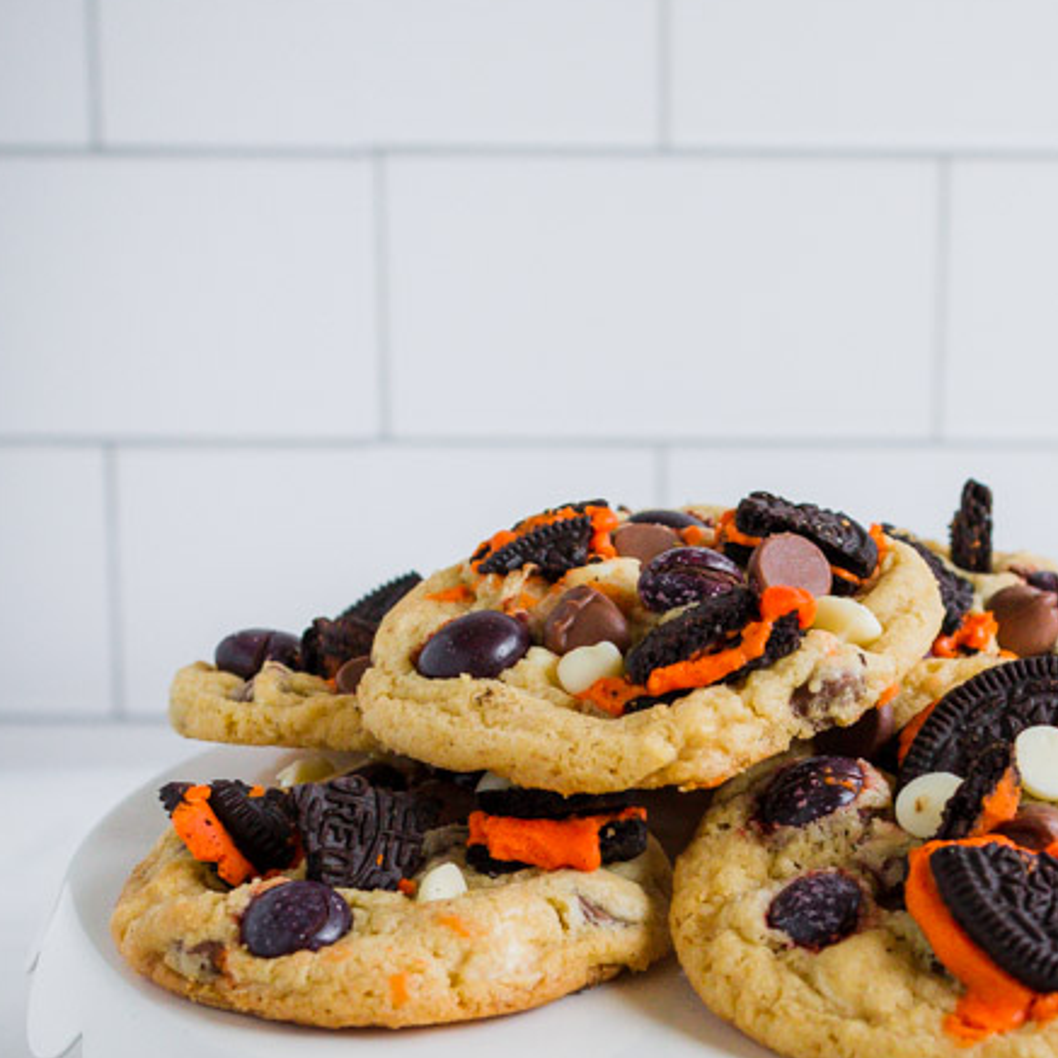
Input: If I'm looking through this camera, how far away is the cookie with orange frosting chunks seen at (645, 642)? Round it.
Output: 18 inches.
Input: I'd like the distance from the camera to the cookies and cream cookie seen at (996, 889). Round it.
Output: 16 inches.
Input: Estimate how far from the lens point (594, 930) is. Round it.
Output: 17 inches.
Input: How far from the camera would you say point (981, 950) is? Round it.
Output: 16 inches.
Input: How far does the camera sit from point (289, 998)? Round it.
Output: 17 inches.
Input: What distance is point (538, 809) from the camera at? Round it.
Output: 18 inches.
